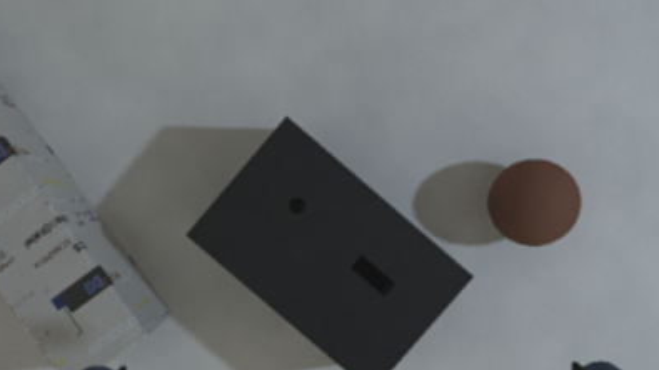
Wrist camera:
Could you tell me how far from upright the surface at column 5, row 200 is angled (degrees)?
90

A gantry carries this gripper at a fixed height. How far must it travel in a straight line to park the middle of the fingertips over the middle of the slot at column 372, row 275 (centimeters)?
1.9

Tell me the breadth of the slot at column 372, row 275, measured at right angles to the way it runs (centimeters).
0.7

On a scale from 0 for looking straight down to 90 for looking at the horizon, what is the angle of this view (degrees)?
2

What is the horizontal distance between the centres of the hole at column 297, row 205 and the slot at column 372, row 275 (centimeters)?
4.2

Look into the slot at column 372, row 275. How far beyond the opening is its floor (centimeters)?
1.4

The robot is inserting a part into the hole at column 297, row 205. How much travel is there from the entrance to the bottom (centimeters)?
0.5

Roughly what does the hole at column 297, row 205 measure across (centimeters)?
0.7

